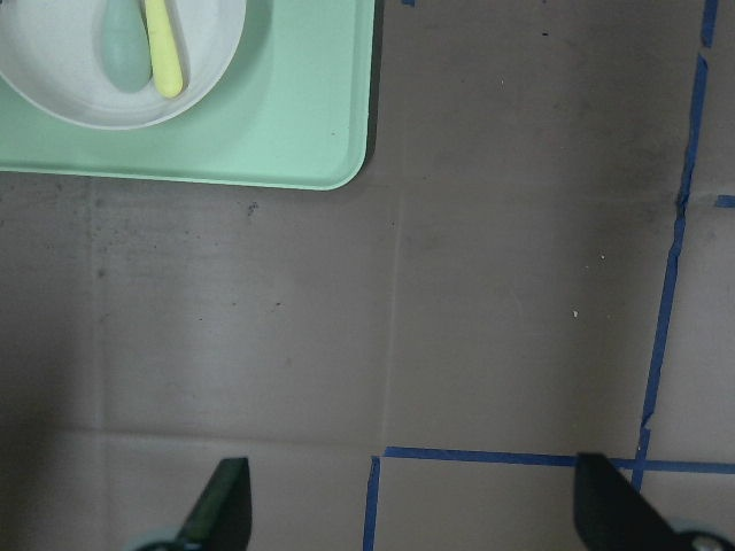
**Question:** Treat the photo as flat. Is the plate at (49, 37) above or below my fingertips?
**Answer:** Above.

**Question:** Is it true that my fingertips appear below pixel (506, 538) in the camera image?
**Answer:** No.

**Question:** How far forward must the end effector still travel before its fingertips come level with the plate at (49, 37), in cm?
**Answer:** 28 centimeters.

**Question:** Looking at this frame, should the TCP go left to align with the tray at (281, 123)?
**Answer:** Yes.

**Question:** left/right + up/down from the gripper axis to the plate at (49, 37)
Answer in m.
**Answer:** Left by 0.26 meters, up by 0.21 meters.

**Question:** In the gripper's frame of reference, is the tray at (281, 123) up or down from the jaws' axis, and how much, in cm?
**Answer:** Up by 15 centimeters.

